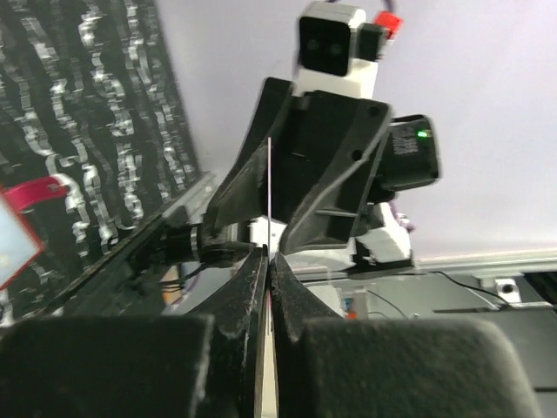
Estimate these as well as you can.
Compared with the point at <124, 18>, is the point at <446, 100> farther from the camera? yes
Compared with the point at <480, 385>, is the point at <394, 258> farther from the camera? yes
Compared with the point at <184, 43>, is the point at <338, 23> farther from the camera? no
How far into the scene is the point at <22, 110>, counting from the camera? Roughly 13.0 in from the viewpoint.
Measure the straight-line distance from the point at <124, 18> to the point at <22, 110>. 10.9 in or so.
